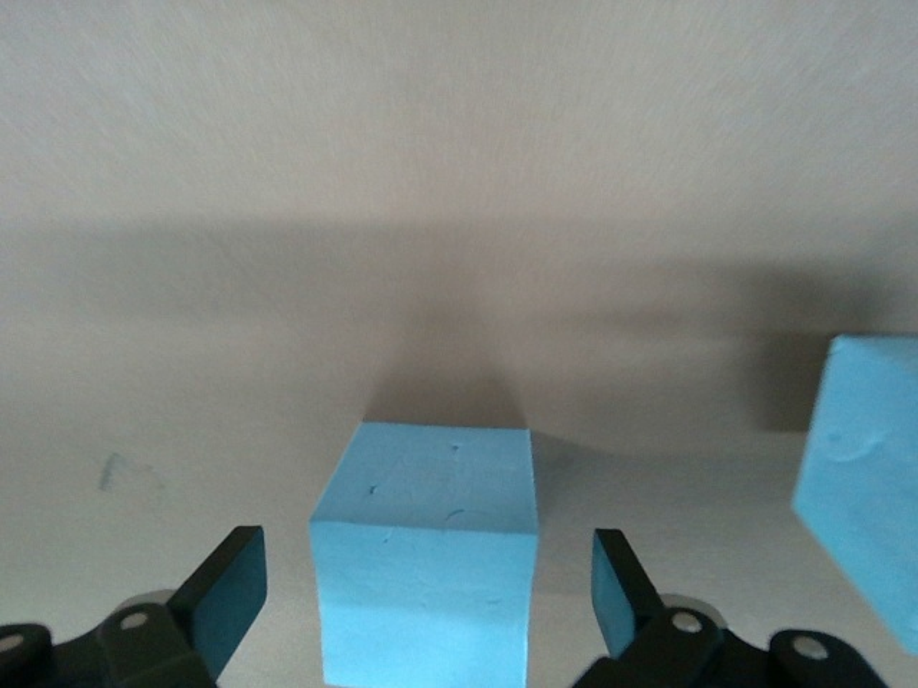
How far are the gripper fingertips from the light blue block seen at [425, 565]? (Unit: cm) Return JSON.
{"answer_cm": 2.0}
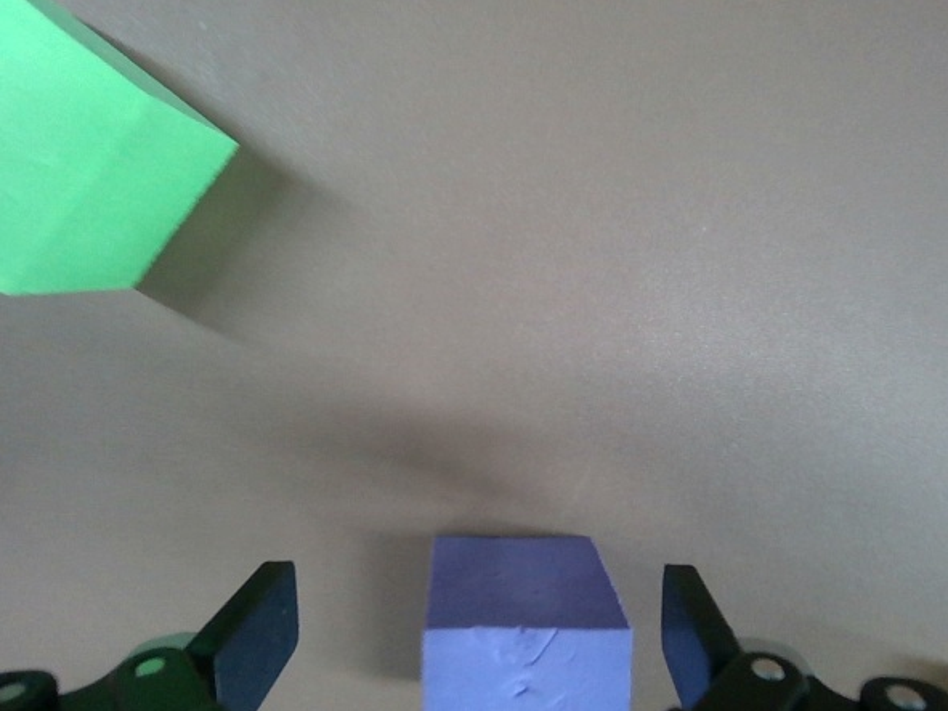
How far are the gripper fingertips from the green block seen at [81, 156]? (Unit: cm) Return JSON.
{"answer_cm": 14.5}
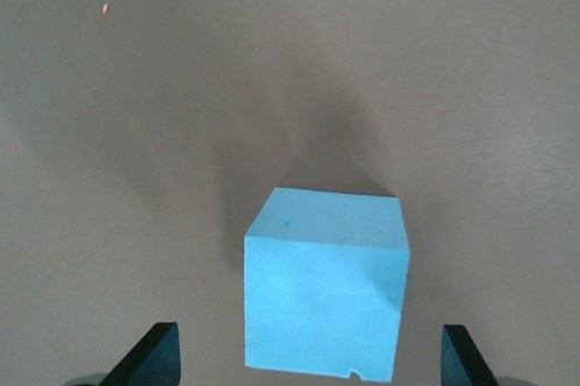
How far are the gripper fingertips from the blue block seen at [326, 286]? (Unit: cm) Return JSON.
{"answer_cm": 2.4}
